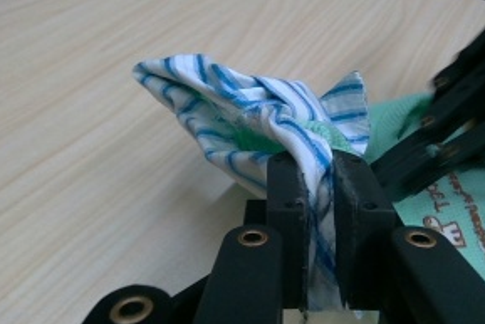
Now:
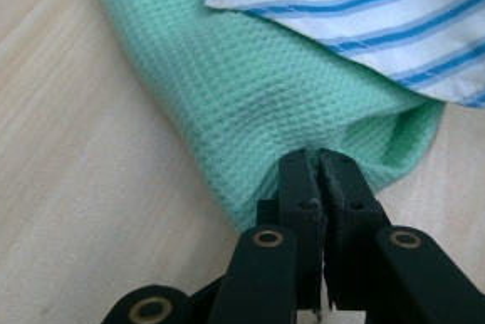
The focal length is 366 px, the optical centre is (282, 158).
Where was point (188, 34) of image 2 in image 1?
hidden
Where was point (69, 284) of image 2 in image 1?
out of view
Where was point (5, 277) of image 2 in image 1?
out of view
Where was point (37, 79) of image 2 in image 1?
hidden
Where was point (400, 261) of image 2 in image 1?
on the gripper
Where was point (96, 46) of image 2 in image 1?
hidden
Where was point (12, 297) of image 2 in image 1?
out of view
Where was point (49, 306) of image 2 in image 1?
out of view
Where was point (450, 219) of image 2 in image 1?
out of view
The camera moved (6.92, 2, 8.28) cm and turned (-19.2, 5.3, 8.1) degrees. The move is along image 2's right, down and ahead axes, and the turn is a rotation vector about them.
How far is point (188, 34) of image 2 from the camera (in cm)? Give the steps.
Match in image 1: hidden, so can't triangulate
Estimated depth ~ 9.8 cm
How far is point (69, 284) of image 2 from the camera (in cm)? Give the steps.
Match in image 1: out of view, so can't triangulate
Estimated depth ~ 10.0 cm
